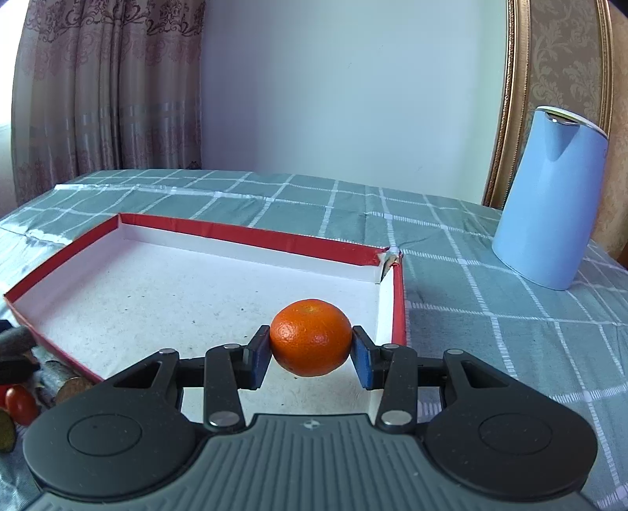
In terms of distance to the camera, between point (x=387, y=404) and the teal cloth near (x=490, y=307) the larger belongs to the teal cloth near (x=490, y=307).
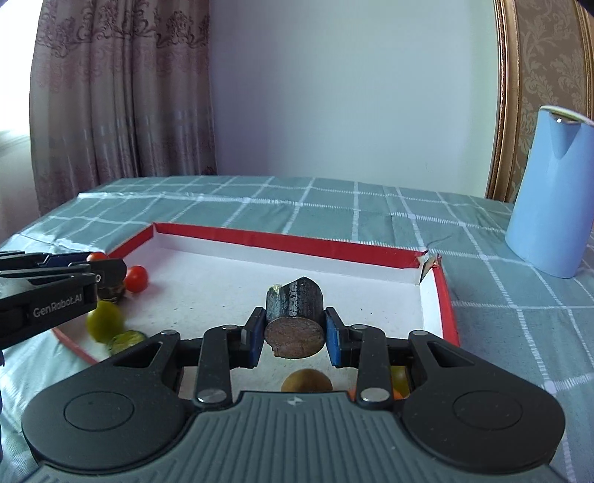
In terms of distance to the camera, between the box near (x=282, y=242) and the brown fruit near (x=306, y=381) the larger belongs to the box.
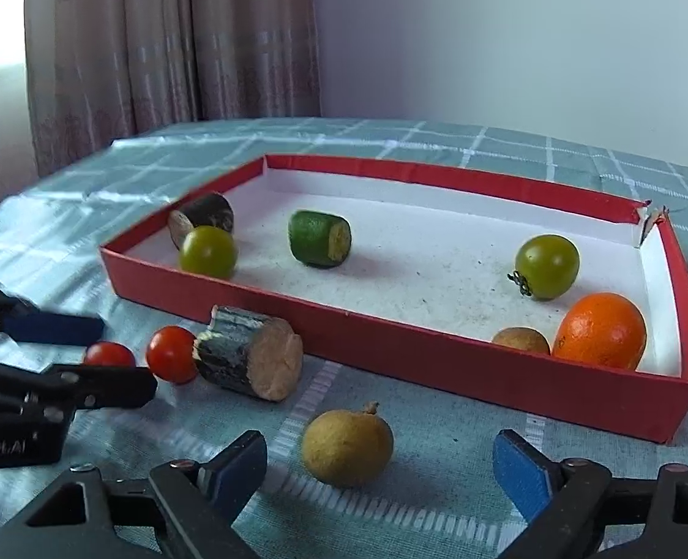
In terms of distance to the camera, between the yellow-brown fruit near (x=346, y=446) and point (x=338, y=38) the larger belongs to point (x=338, y=38).
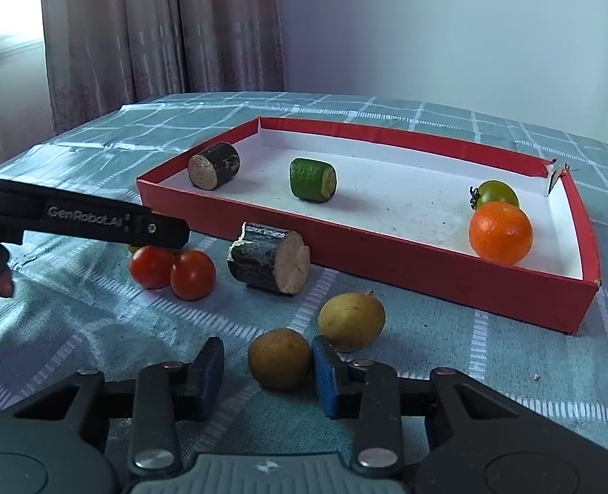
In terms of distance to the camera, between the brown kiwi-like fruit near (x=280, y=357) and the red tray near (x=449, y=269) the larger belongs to the red tray.
